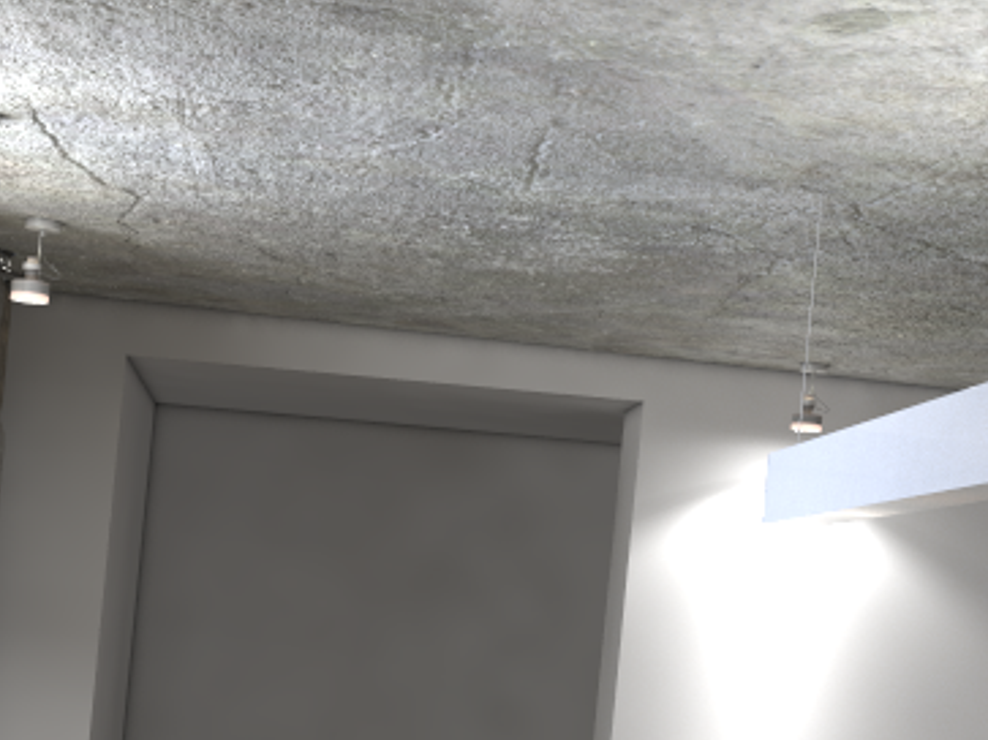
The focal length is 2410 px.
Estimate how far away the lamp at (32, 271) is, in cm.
479.7
